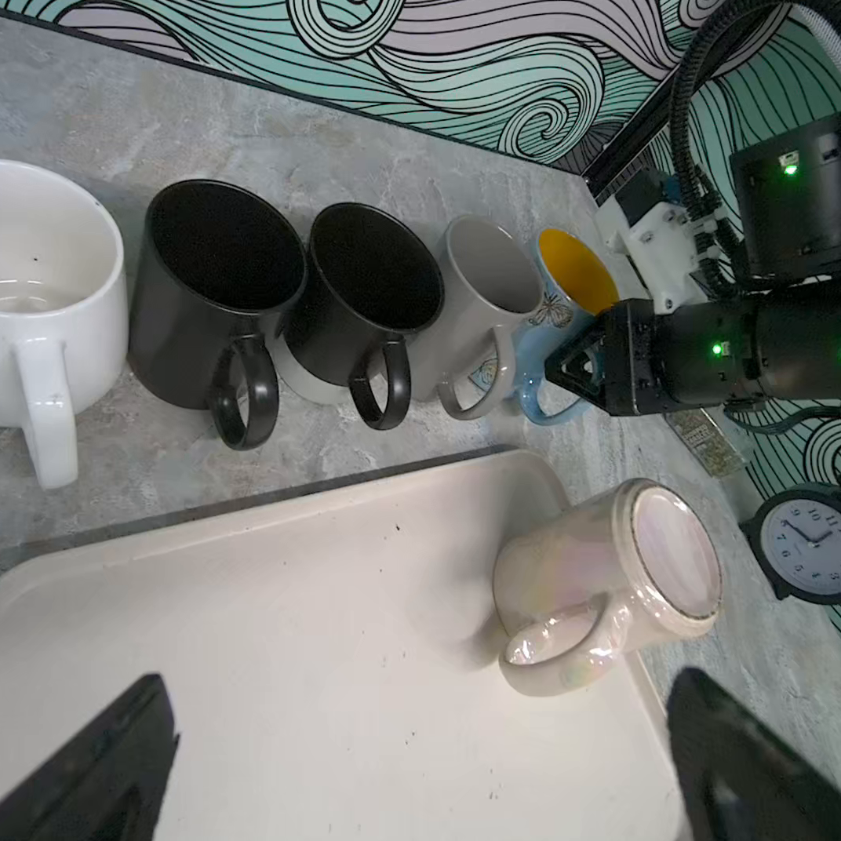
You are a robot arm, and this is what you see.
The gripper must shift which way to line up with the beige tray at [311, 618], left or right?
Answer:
left
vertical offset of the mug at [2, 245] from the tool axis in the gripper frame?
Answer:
3.1 cm up
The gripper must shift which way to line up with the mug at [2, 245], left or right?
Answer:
left
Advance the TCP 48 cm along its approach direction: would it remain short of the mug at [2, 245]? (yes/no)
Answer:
no
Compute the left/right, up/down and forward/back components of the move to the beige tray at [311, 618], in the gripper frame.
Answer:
5.7 cm to the left, then 15.0 cm down, then 15.0 cm forward
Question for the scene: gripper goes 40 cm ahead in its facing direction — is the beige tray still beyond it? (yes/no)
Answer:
no
